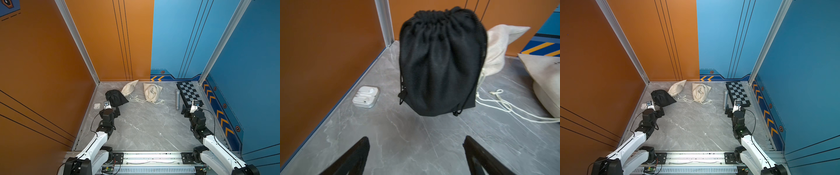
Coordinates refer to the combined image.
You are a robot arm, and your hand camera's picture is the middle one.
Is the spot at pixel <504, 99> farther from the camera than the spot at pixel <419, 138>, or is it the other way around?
the spot at pixel <504, 99>
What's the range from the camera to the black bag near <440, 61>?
12.2 centimeters
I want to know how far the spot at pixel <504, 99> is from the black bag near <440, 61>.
27.7 centimeters
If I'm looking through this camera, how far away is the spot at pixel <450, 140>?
21.4 centimeters
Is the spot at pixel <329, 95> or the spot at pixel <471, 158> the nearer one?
the spot at pixel <471, 158>
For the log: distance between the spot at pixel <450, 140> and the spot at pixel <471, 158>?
14.4 centimeters
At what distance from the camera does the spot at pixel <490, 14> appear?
37.0 centimeters
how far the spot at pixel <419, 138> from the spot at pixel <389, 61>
29.0 centimeters
